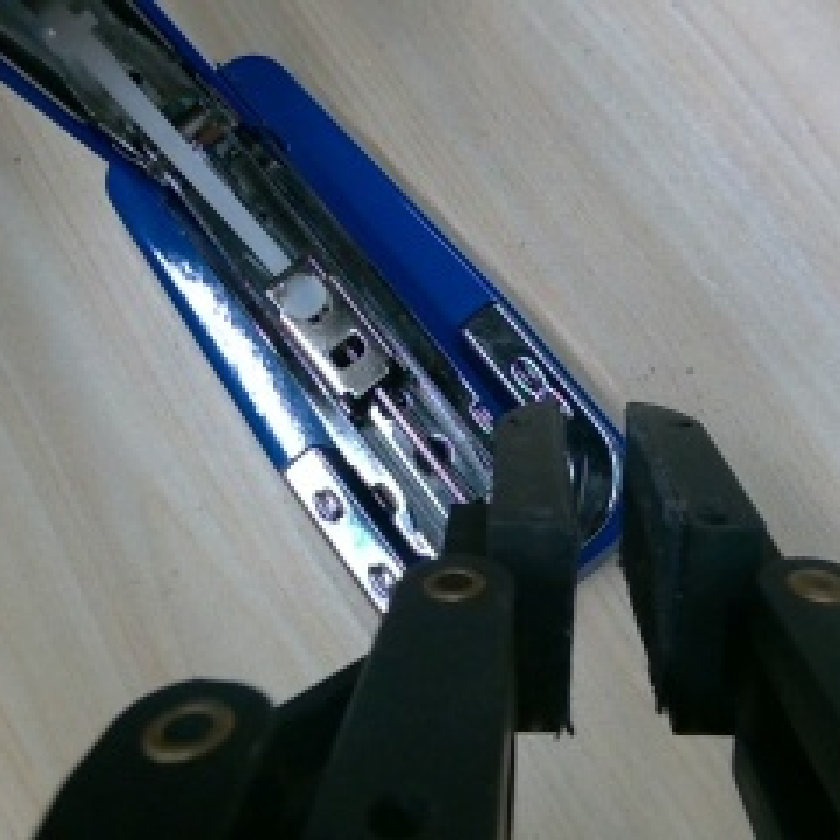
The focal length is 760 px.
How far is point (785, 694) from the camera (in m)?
0.06
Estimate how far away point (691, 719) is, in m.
0.08
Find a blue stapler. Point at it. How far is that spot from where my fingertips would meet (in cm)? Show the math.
Where the fingertips would meet: pixel (587, 463), depth ~ 11.2 cm
Blue stapler: pixel (376, 355), depth ~ 14.7 cm
Forward = object depth - fingertip depth = 14.7 - 11.2 = 3.5 cm
Right of the fingertips ~ -3.8 cm
Down from the fingertips ~ -1.9 cm
Straight-line distance = sqrt(forward**2 + right**2 + down**2) = sqrt(3.5**2 + (-3.8)**2 + (-1.9)**2) = 5.5 cm
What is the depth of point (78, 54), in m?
0.14
